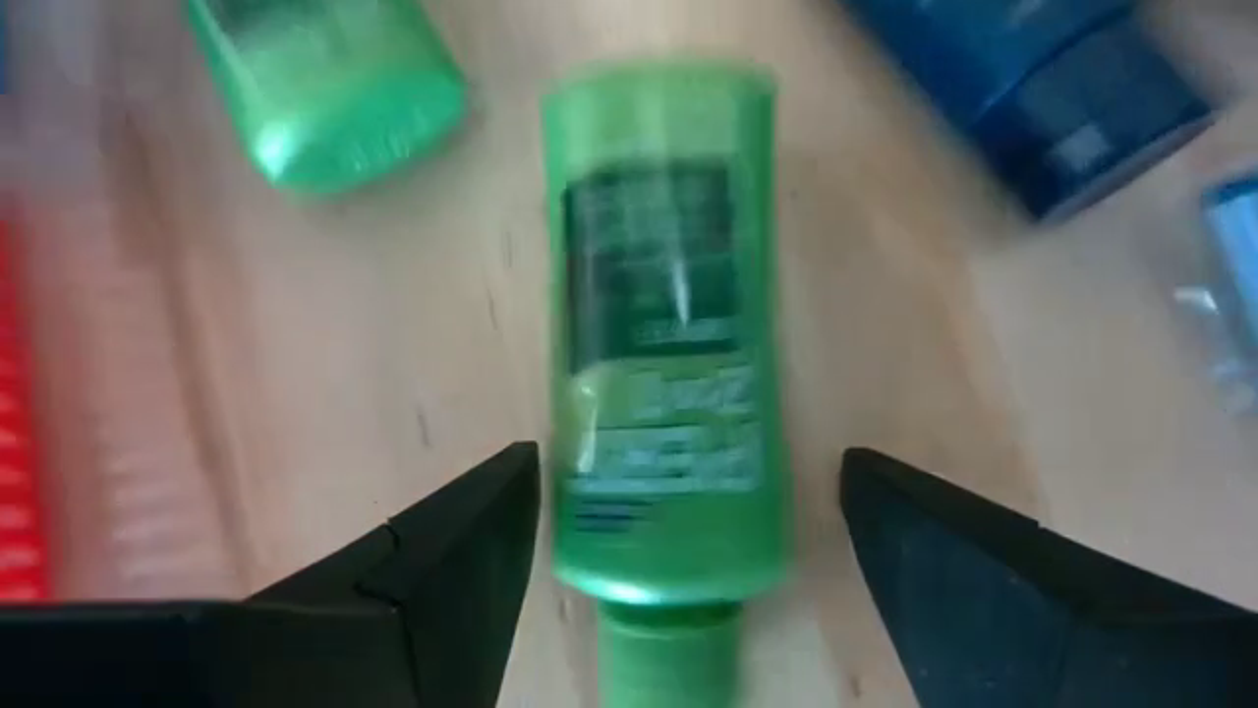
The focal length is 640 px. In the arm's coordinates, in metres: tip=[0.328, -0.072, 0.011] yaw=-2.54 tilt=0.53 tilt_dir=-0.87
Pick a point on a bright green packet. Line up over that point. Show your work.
Bright green packet: at (659, 354)
Where the gripper would land: (693, 471)
Offset right in the image ≈ -0.005 m
Offset up in the image ≈ 0.016 m
Image right, in the arm's axes = (cos(yaw), sin(yaw)) = (cos(-2.54), sin(-2.54)) = (-0.824, -0.566)
Image up, in the arm's axes = (-sin(yaw), cos(yaw)) = (0.566, -0.824)
Move = offset right × image right + offset up × image up = -0.005 × (-0.824, -0.566) + 0.016 × (0.566, -0.824) = (0.013, -0.010) m
Goal = tip + move = (0.328, -0.072) + (0.013, -0.010) = (0.341, -0.082) m
Distance to move = √(0.013² + (-0.010)²) = 0.016 m
Lined up to begin with (within 0.02 m)? 0.016 < 0.02, so yes
